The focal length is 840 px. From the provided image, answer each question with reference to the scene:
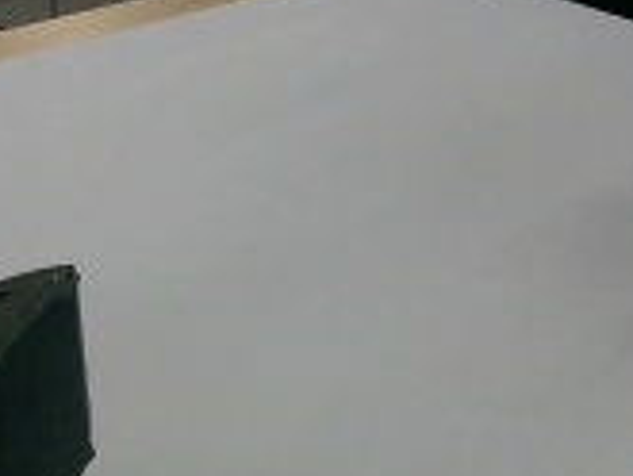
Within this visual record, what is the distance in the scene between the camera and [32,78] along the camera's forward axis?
47.4cm

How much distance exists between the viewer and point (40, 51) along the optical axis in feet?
1.66

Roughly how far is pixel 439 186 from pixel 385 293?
0.09 metres

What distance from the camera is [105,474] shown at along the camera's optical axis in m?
0.24

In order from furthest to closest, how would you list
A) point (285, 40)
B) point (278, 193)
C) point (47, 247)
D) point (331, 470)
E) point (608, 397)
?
point (285, 40), point (278, 193), point (47, 247), point (608, 397), point (331, 470)

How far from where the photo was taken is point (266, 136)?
429 millimetres

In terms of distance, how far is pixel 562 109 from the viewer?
470 millimetres

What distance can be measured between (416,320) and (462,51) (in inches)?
11.01

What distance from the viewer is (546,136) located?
44.2cm

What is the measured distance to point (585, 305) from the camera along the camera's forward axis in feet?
1.06

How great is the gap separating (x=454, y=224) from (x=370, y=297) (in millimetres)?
68

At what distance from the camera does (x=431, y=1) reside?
61.9 centimetres

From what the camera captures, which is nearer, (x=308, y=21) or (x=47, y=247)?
(x=47, y=247)

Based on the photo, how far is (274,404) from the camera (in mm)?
272

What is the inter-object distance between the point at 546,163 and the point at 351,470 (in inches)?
8.85

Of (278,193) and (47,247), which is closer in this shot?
(47,247)

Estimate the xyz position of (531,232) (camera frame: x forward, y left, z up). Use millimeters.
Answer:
(364, -95, 2)

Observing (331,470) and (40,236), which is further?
(40,236)

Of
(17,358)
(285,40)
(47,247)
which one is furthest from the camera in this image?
(285,40)

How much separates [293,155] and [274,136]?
2.3cm

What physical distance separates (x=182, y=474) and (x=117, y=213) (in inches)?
5.87

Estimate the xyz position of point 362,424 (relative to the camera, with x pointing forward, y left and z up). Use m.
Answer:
(0.266, -0.015, -0.060)

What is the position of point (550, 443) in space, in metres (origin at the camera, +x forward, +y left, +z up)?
(0.263, -0.075, -0.066)
